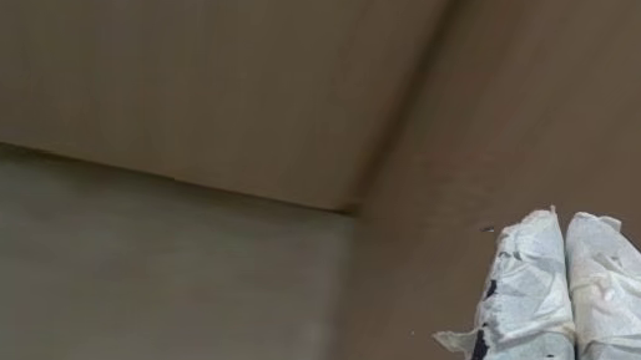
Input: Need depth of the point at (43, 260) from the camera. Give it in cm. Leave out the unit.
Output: 83.0
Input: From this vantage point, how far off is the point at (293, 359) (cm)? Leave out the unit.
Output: 82.9
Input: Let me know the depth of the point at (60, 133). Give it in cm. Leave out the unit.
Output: 81.0
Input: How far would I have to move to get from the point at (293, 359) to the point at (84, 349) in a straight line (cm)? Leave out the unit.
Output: 19.2
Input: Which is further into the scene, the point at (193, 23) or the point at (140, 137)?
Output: point at (140, 137)
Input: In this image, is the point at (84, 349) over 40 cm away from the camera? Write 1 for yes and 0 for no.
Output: 1
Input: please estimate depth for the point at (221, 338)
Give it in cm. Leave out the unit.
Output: 82.6
